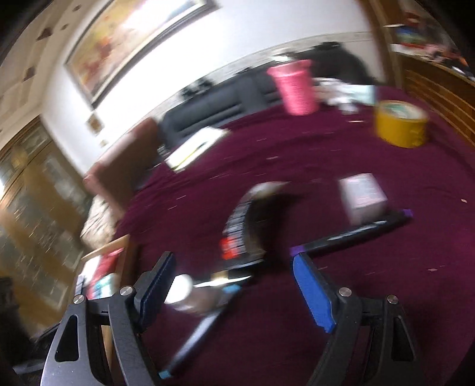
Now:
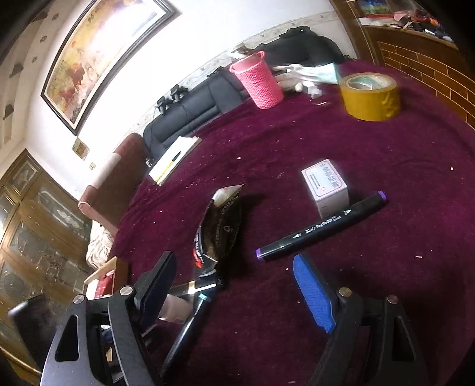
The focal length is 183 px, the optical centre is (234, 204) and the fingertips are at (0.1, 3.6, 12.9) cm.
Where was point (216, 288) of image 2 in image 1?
[245, 281]
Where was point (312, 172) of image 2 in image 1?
[352, 182]
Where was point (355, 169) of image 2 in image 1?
[385, 187]
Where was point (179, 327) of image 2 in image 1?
[197, 320]
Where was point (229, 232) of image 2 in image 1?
[264, 227]
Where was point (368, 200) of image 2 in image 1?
[396, 216]
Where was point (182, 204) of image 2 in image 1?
[207, 192]
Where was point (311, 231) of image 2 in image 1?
[347, 235]
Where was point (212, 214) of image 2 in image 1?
[254, 205]
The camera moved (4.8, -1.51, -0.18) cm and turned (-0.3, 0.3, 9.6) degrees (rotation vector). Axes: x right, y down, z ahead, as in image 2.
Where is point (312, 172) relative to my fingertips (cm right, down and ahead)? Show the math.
Same point in image 1: (352, 182)
Lens distortion: too large to triangulate
Depth by eye ≈ 17.8 cm
Right of the camera ≈ 8.2 cm
Down from the camera ≈ -3.5 cm
Offset = (right, down, depth) - fingertips = (8.2, -3.5, 17.8) - (0.1, 3.6, 12.9) = (8.1, -7.1, 4.9) cm
If I closed now, would that point be between the fingertips? no
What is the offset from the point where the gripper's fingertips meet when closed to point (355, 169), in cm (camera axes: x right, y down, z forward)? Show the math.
Same point in image 1: (385, 187)
Lens distortion: too large to triangulate
Depth by eye ≈ 18.5 cm
Right of the camera ≈ 14.8 cm
Down from the camera ≈ -4.3 cm
Offset = (right, down, depth) - fingertips = (14.8, -4.3, 18.5) - (0.1, 3.6, 12.9) = (14.7, -7.9, 5.6) cm
If I closed now, would that point be between the fingertips? no
